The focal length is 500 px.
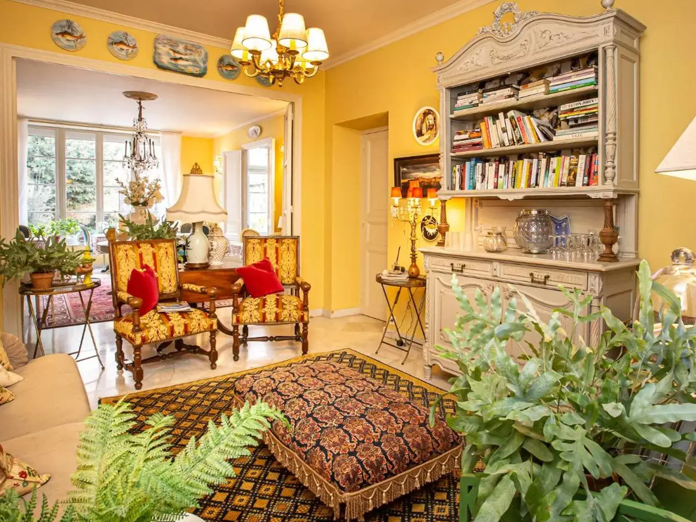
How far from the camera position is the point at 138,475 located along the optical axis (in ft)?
2.22

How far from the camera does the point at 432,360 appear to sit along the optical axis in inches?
149

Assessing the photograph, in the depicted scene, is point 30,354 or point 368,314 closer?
point 30,354

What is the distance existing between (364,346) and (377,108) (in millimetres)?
2392

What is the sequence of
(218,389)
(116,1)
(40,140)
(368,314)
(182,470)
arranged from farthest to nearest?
(40,140) → (368,314) → (116,1) → (218,389) → (182,470)

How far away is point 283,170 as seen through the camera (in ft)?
19.5

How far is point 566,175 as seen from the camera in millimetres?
3100

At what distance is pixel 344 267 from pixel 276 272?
1289mm

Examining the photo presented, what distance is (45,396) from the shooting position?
2.18 metres

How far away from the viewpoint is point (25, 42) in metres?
4.18

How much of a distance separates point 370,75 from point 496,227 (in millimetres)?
2298

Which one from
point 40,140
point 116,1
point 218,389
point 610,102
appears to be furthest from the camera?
point 40,140

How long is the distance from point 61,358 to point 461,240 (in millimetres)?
2910

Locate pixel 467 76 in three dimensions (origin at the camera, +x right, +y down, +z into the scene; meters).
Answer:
(0.86, -1.33, 3.55)

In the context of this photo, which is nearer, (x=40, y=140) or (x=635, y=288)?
(x=635, y=288)

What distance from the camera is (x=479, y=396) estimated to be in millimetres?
752

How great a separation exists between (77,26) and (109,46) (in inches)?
10.9

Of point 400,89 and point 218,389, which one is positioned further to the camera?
point 400,89

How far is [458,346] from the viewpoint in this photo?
852mm

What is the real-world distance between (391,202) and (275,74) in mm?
1743

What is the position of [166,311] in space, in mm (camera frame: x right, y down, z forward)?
(-1433, 401, 3981)

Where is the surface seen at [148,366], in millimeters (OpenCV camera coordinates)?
(-1625, 856, 4103)

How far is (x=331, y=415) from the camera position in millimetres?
2157
